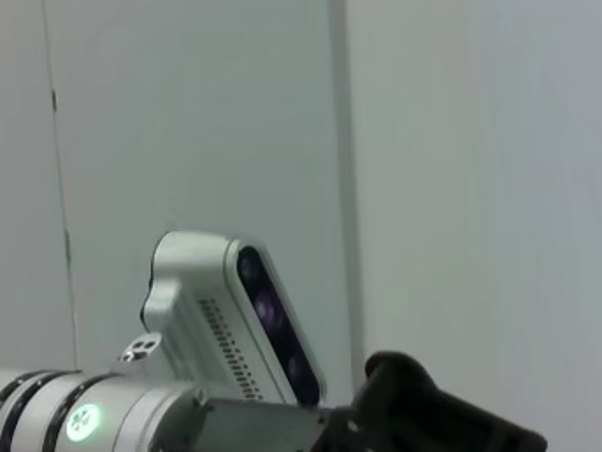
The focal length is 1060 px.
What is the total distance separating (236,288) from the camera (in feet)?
1.362

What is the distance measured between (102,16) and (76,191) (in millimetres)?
208

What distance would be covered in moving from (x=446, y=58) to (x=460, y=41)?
0.035 m

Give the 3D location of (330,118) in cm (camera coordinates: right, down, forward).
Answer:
(3.7, -13.4, 132.3)

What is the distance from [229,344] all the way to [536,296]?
520mm

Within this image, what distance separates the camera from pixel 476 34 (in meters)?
0.961

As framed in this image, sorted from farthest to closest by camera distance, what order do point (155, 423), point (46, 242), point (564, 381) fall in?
point (46, 242) → point (564, 381) → point (155, 423)

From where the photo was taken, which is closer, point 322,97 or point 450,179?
point 450,179

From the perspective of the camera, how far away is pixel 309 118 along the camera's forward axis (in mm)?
1317

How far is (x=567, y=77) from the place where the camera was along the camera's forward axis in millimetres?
824

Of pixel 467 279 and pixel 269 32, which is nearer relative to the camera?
pixel 467 279

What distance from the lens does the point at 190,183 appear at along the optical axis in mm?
1282

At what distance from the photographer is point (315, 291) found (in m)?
1.318

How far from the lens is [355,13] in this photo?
49.10 inches

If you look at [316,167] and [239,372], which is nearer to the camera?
[239,372]

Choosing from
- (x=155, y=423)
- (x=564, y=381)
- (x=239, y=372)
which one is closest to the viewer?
(x=155, y=423)

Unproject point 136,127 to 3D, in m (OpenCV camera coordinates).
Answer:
(-0.196, -0.118, 1.266)

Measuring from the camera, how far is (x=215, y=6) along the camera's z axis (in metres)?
1.288

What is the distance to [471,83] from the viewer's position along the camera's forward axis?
0.975 meters

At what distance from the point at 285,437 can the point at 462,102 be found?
717mm

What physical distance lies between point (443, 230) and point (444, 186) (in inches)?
1.77

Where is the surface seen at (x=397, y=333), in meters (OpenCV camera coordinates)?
(0.109, 0.122, 1.196)
